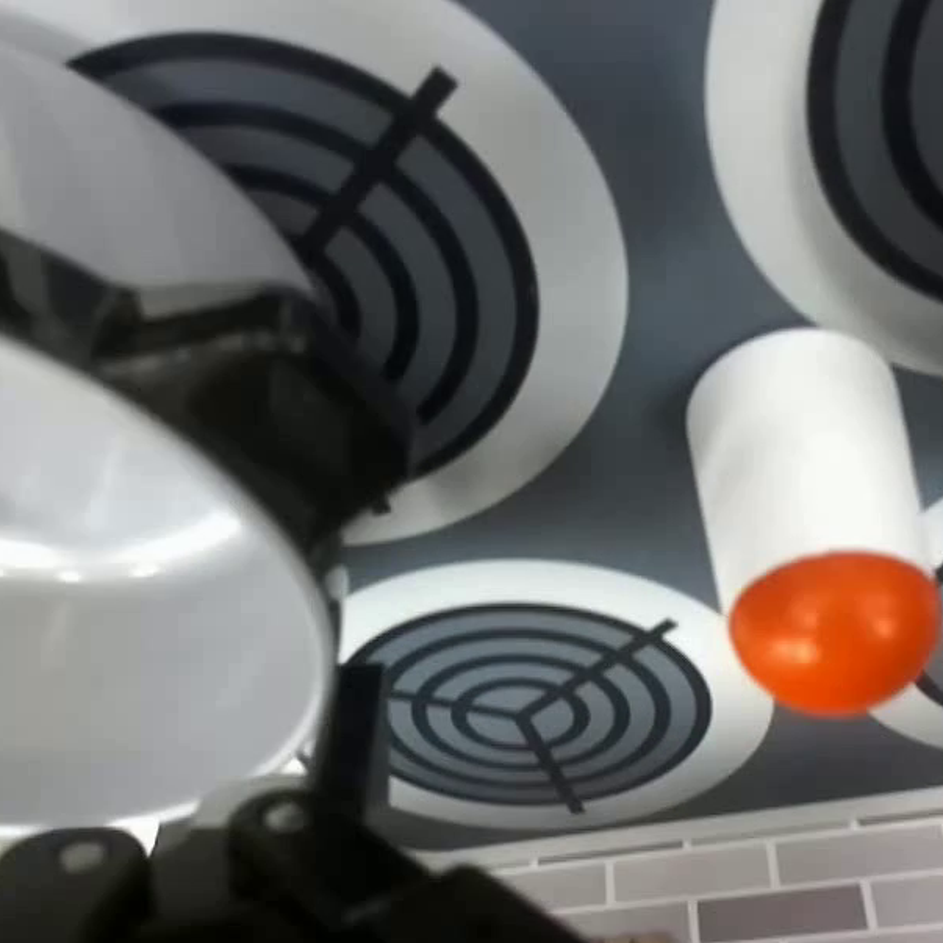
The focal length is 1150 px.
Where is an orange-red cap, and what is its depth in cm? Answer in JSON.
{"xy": [834, 626], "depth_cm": 15.9}
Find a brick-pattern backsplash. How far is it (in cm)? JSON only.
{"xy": [820, 890], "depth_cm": 29.7}
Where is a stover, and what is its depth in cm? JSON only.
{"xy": [663, 297], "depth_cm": 18.1}
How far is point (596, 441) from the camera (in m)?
0.206
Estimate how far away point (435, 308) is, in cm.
18.4
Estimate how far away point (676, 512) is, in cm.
22.0
